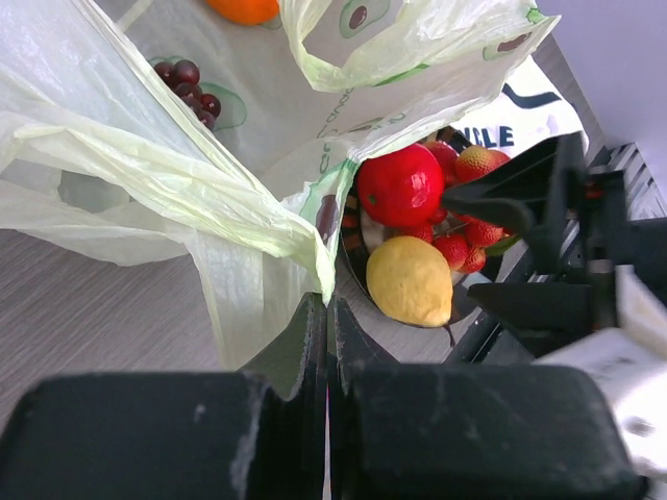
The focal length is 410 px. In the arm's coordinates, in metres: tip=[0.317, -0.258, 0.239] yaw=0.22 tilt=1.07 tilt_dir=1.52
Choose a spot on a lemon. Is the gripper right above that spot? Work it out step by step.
Lemon: pixel (409, 275)
Where the gripper would land: (214, 304)
Offset right in the picture ~ 0.143 m
Offset up in the picture ~ 0.022 m
Picture right, in the arm's axes = (cos(yaw), sin(yaw)) = (cos(0.22), sin(0.22)) = (0.976, 0.218)
Picture up, in the arm's axes = (-sin(yaw), cos(yaw)) = (-0.218, 0.976)
Move = offset right * picture right + offset up * picture up = 0.143 * (0.976, 0.218) + 0.022 * (-0.218, 0.976) = (0.135, 0.053) m
New position = tip + move = (0.317, -0.258) + (0.135, 0.053) = (0.452, -0.205) m
Length of the move = sqrt(0.135**2 + 0.053**2) = 0.145 m
Lined up (within 0.02 m)? 0.145 >= 0.02, so no
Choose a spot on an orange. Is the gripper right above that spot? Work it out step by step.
Orange: pixel (242, 15)
Where the gripper would land: (214, 304)
Offset right in the picture ~ 0.011 m
Offset up in the picture ~ 0.254 m
Picture right, in the arm's axes = (cos(yaw), sin(yaw)) = (cos(0.22), sin(0.22)) = (0.976, 0.218)
Picture up, in the arm's axes = (-sin(yaw), cos(yaw)) = (-0.218, 0.976)
Move = offset right * picture right + offset up * picture up = 0.011 * (0.976, 0.218) + 0.254 * (-0.218, 0.976) = (-0.045, 0.250) m
New position = tip + move = (0.317, -0.258) + (-0.045, 0.250) = (0.272, -0.008) m
Length of the move = sqrt((-0.045)**2 + 0.250**2) = 0.254 m
Lined up (within 0.02 m)? 0.254 >= 0.02, so no
